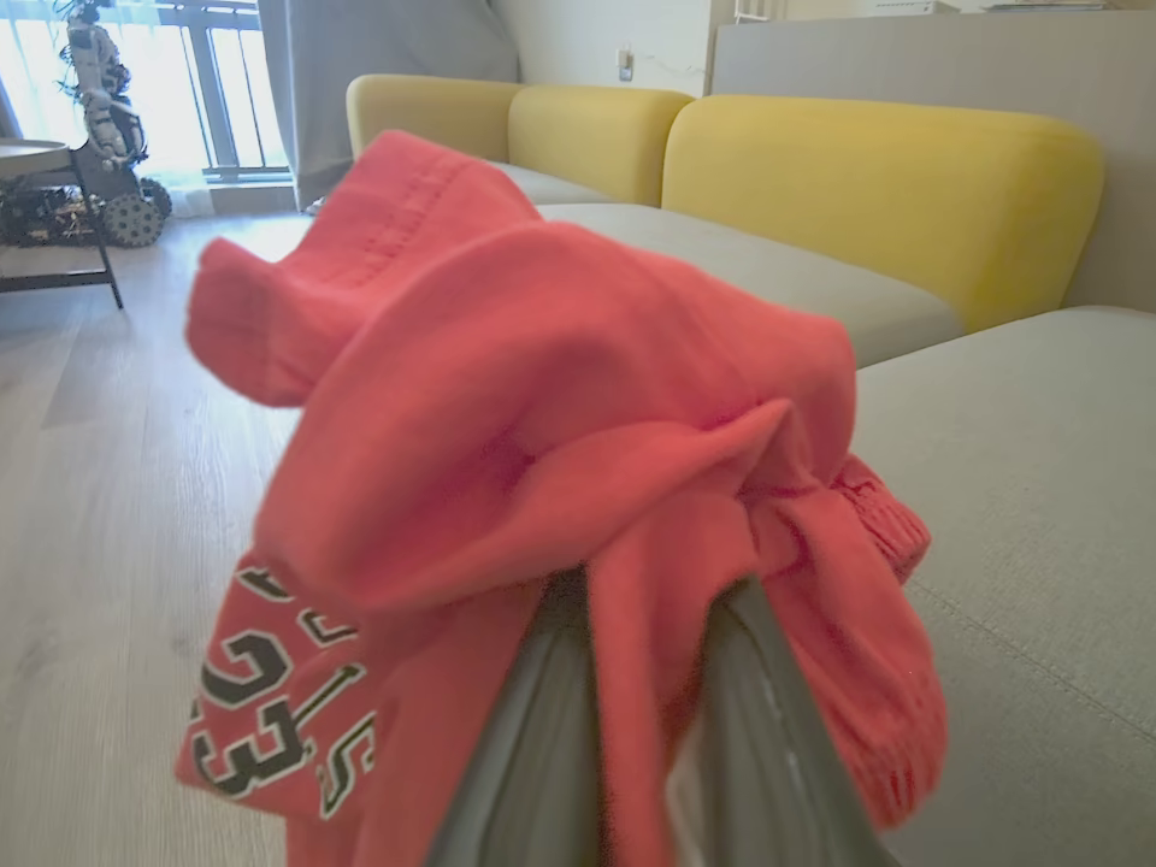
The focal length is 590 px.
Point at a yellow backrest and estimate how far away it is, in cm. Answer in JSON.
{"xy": [943, 196], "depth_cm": 112.2}
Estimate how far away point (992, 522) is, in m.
0.454
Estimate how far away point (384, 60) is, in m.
2.723
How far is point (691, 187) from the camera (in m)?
1.709
